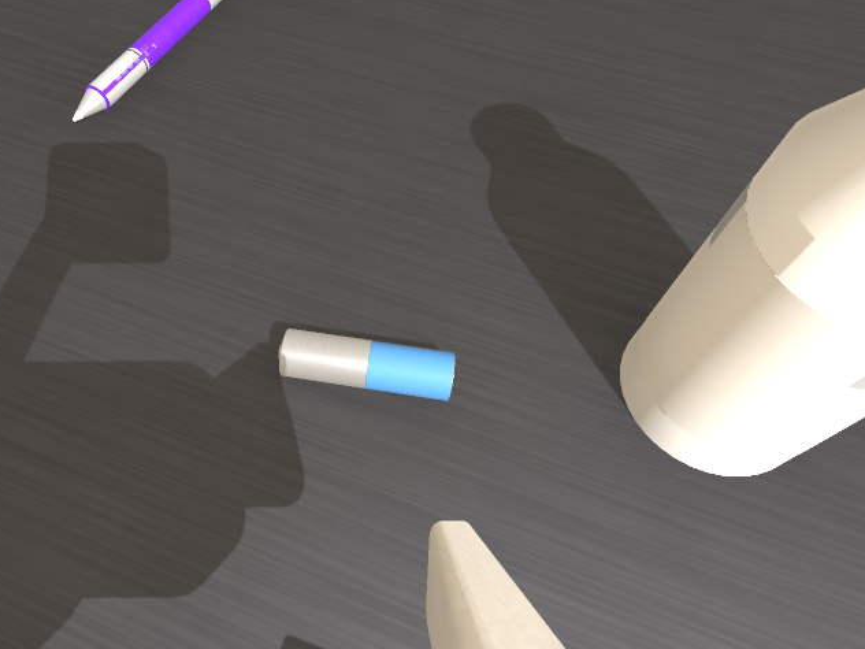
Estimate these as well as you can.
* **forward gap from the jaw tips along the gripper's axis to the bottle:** 4.8 cm
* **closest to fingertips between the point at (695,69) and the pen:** the pen
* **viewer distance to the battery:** 18.7 cm
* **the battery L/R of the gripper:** right
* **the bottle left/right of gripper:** right
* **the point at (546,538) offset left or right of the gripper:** right: 8.5 cm
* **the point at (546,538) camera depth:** 17.5 cm
